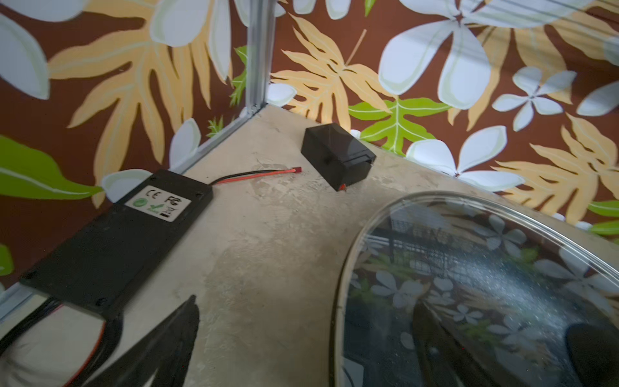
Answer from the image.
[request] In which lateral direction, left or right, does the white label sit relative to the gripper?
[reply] Left
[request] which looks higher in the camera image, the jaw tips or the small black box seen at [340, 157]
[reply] The small black box seen at [340, 157]
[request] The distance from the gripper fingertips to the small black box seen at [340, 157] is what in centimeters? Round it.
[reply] About 24 centimeters
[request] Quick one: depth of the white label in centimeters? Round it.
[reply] About 22 centimeters
